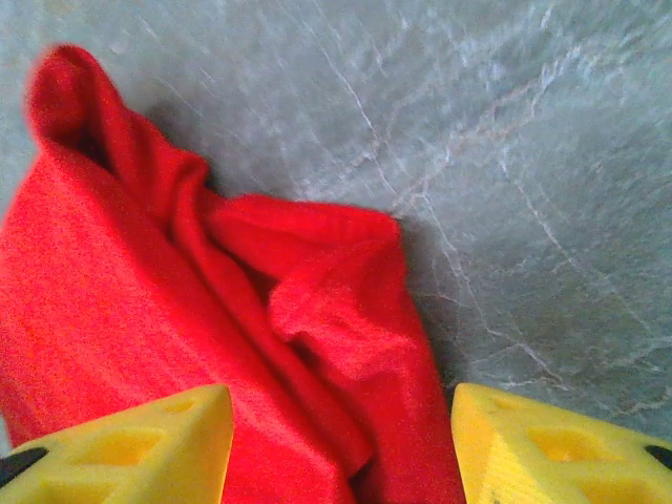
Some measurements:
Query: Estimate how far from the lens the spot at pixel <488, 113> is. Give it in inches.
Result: 3.9 inches.
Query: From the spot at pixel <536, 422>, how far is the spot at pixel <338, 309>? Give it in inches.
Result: 2.0 inches.
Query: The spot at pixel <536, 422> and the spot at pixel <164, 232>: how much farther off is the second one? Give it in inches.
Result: 2.5 inches.
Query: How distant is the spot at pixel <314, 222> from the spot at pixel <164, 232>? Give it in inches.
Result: 2.1 inches.
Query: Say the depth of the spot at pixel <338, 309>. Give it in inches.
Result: 4.1 inches.
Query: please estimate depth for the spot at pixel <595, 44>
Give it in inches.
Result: 3.4 inches.
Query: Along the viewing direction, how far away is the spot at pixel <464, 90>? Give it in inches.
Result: 4.0 inches.
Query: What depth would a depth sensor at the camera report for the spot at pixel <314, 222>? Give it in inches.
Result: 4.8 inches.
